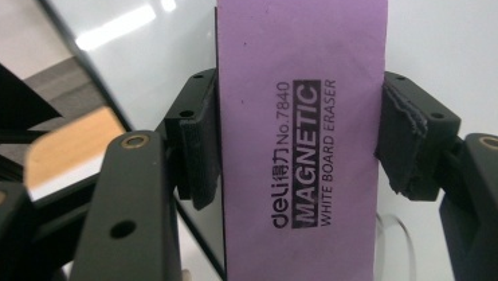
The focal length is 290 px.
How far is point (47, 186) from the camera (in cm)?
33.1
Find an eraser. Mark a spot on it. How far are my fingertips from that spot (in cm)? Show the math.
Where the fingertips would meet: pixel (290, 107), depth ≈ 10.8 cm
Eraser: pixel (302, 14), depth ≈ 9.0 cm
Ahead = object depth − fingertip depth = 9.0 − 10.8 = -1.8 cm
Right of the fingertips ≈ 0.3 cm
Down from the fingertips ≈ -2.8 cm
Straight-line distance = √(ahead² + right² + down²) = √((-1.8)² + 0.3² + (-2.8)²) = 3.3 cm
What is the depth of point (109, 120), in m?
0.380
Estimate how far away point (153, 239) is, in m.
0.050
